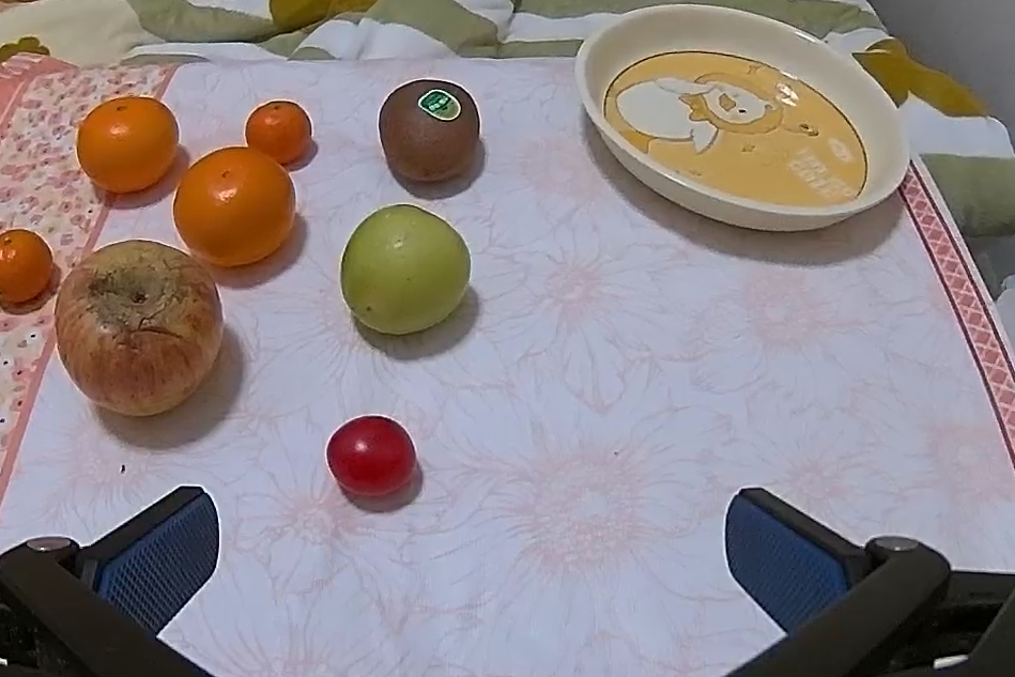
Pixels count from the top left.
Is the floral cloth-covered table at column 669, row 397 or is the cream bowl at column 750, row 129 the farther one from the camera? -> The cream bowl is deeper.
Is the kiwi at column 428, row 133 or is the big reddish apple at column 138, row 329 the farther one from the camera? -> The kiwi is deeper.
width of the kiwi at column 428, row 133 (metres)? Round it. -> I'd estimate 0.05 m.
